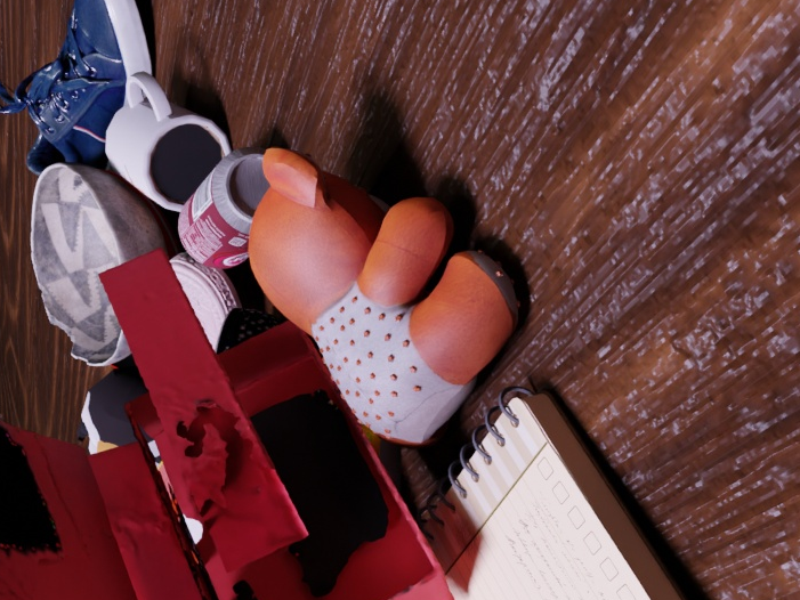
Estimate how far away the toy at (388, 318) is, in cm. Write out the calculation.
Edge pixels: (262, 153), (475, 381)
True size ≈ 17.9 cm
Size in pixels = √((475 - 262)² + (381 - 153)²) = 312 px
Focal length ≈ 1050 px
Distance from the camera = focal length · true size / size in pixels = 1050 · 17.9 / 312 = 60.2 cm
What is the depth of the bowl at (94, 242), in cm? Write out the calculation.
Edge pixels: (99, 169), (99, 367)
True size ≈ 17.3 cm
Size in pixels = 367 - 169 = 198 px
Distance from the camera = focal length · true size / size in pixels = 1050 · 17.3 / 198 = 91.7 cm
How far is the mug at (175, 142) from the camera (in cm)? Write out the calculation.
Edge pixels: (128, 75), (230, 151)
True size ≈ 10.0 cm
Size in pixels = √((230 - 128)² + (151 - 75)²) = 127 px
Distance from the camera = focal length · true size / size in pixels = 1050 · 10.0 / 127 = 82.7 cm
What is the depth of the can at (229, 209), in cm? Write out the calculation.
Edge pixels: (247, 148), (211, 267)
True size ≈ 9.0 cm
Size in pixels = √((247 - 211)² + (267 - 148)²) = 124 px
Distance from the camera = focal length · true size / size in pixels = 1050 · 9.0 / 124 = 76.2 cm
